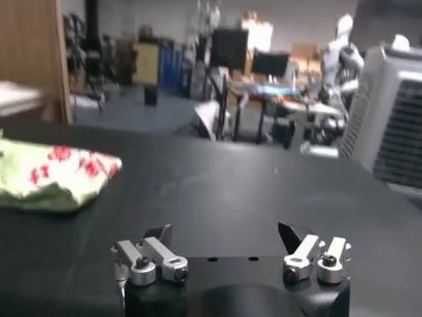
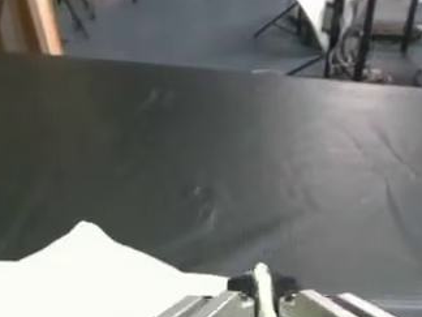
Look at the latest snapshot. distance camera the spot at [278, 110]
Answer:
40.3cm
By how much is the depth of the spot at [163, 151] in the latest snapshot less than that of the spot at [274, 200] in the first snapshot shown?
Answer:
16.3cm
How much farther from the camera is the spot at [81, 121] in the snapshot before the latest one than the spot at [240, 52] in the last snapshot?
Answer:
76.3cm
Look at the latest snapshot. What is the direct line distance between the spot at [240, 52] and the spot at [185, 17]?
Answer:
96.7cm
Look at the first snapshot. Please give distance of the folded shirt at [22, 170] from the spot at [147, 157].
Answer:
25.0cm
